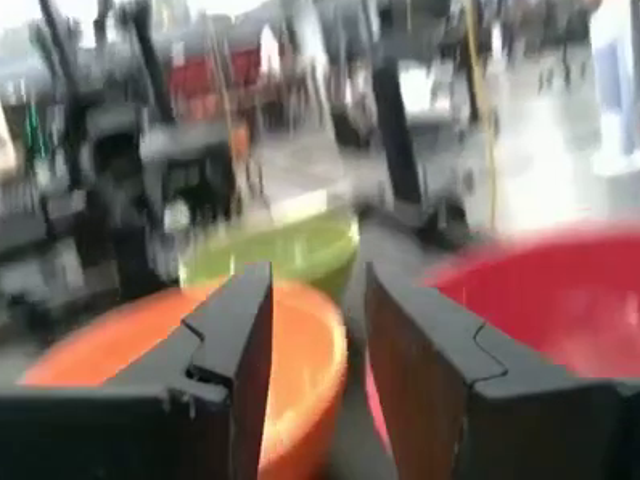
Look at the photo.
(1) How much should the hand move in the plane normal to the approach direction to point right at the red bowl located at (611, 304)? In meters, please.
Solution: 0.180 meters right and 0.098 meters down
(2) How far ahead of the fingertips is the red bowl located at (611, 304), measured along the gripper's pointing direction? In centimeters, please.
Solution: Around 14.4 centimeters
